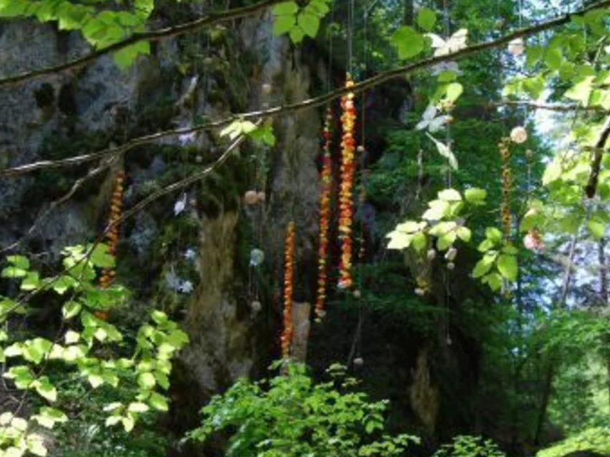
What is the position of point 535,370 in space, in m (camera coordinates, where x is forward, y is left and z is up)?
(18.18, -4.89, -3.04)

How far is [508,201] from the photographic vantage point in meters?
4.22

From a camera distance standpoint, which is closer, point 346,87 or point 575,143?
point 346,87

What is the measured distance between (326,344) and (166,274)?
4.55 m

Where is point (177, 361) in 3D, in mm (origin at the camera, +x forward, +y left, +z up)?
(8454, 1186, -1254)

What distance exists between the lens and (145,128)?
9.58 metres

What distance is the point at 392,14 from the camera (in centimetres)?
1374

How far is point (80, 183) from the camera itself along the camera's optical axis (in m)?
1.97

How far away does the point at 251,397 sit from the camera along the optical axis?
236 inches

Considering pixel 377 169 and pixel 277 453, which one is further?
pixel 377 169

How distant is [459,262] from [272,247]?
408 centimetres

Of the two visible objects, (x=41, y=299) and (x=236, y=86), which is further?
(x=236, y=86)

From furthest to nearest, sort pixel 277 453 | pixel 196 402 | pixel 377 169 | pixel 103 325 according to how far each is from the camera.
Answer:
pixel 377 169 > pixel 196 402 > pixel 277 453 > pixel 103 325

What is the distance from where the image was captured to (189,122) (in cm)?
954

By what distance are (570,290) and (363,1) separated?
428 inches

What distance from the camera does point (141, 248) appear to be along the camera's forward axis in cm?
876

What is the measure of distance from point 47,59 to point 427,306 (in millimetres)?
5993

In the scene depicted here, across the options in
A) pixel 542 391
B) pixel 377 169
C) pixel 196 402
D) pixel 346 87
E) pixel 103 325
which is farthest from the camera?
pixel 542 391

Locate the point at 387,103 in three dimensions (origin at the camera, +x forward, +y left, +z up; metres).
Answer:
(15.70, -1.49, 2.26)

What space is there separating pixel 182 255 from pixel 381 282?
15.7 ft

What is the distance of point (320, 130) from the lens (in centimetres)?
1427

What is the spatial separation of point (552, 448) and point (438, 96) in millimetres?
5690

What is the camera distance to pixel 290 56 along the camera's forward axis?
40.1ft
